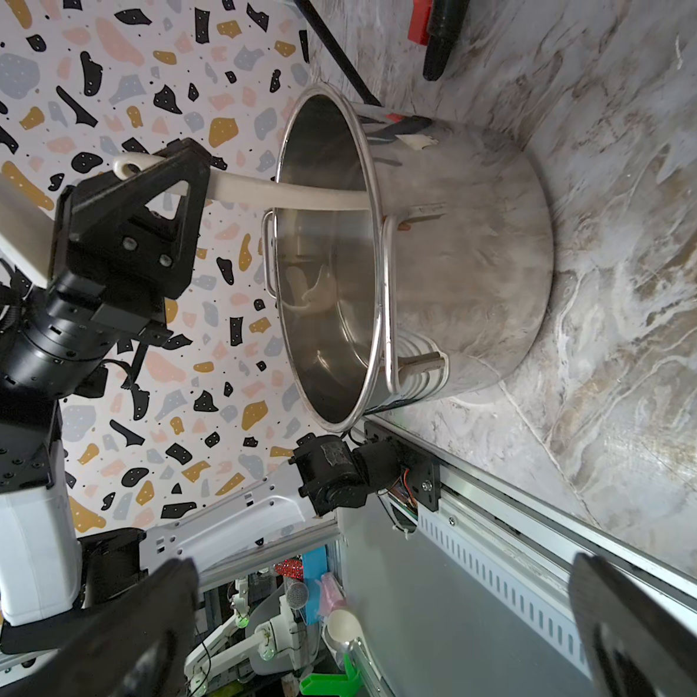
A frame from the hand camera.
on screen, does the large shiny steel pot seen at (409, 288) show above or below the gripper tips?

Above

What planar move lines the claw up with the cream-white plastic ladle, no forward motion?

Left by 99 mm, then up by 63 mm

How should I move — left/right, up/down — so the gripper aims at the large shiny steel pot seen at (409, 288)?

Right by 12 mm, then up by 9 mm

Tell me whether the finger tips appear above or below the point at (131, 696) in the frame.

Above

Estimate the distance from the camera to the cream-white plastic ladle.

241 mm

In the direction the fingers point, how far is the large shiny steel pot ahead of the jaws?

179 mm

